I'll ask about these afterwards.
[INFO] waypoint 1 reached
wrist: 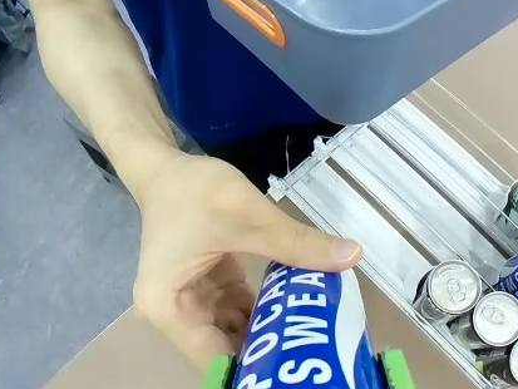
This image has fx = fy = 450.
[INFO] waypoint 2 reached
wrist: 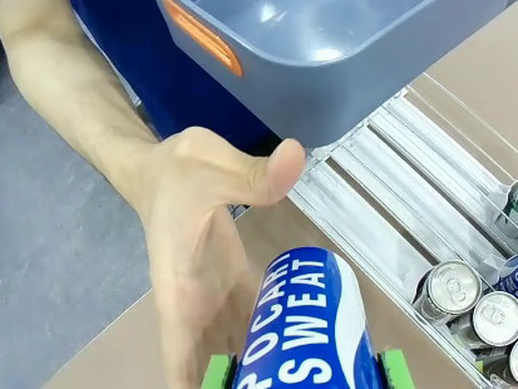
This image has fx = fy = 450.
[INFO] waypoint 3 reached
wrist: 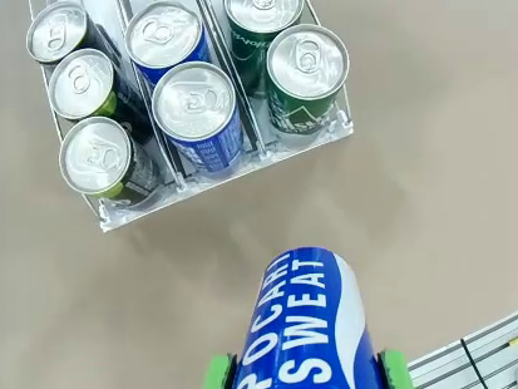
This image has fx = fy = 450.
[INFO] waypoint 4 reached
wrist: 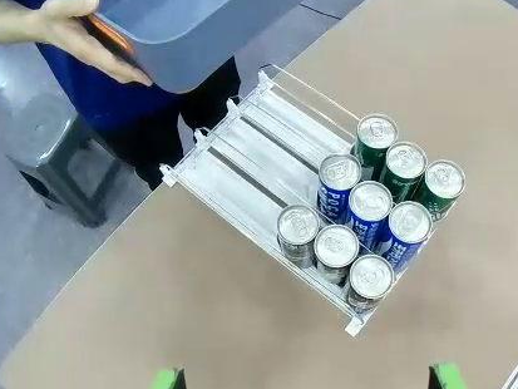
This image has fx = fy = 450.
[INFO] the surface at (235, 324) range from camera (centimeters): 61.4
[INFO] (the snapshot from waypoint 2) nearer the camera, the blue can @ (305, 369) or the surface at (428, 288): blue can @ (305, 369)
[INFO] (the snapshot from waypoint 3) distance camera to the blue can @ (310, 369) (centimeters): 11.0
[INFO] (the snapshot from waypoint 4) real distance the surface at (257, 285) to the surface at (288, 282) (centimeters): 4.3
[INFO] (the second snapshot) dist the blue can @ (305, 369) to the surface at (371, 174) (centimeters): 48.1
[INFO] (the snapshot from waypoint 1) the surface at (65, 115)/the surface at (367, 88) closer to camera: surface at (367, 88)
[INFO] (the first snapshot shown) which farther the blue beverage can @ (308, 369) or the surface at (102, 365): surface at (102, 365)
